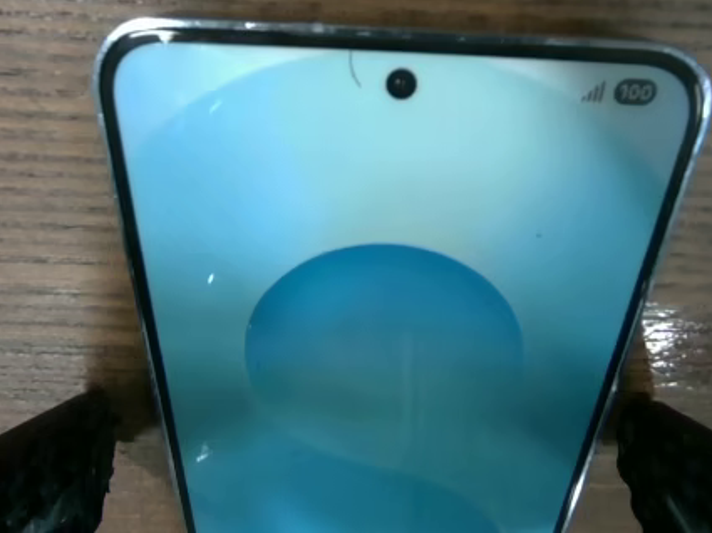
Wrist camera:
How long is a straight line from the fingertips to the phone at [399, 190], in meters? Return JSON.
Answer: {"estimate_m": 0.049}
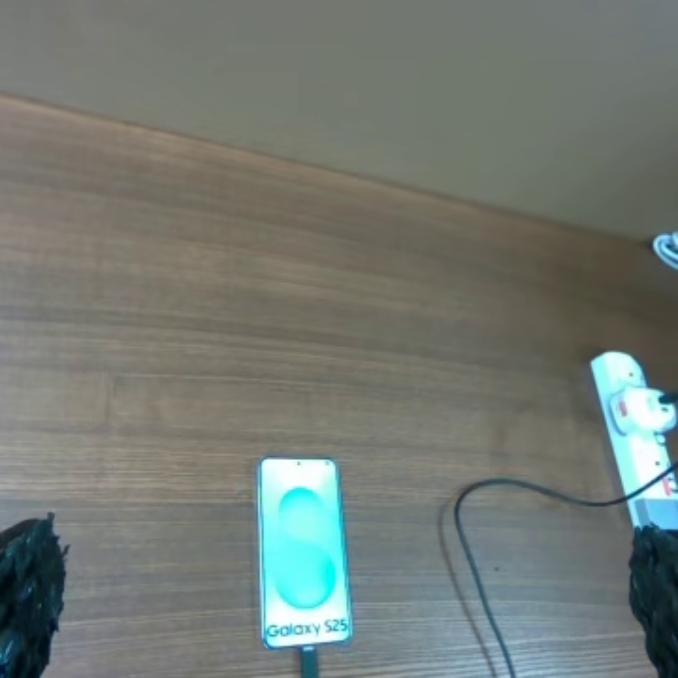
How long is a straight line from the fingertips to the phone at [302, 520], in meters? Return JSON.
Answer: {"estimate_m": 0.422}
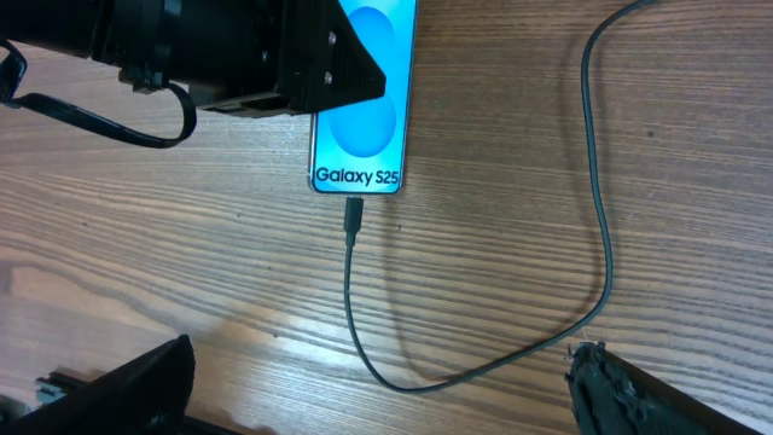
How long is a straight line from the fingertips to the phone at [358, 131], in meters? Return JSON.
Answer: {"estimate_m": 0.213}
